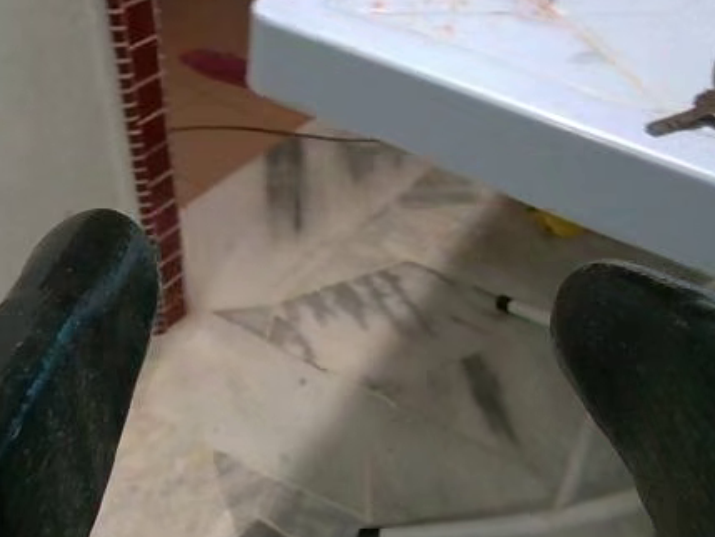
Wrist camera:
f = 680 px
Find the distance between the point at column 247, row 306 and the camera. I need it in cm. 109.7 cm
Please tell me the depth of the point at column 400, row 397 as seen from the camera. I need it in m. 1.008 m
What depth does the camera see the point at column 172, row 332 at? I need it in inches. 41.1 in
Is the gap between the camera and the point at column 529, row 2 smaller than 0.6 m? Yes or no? Yes
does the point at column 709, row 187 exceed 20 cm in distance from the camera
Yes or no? Yes
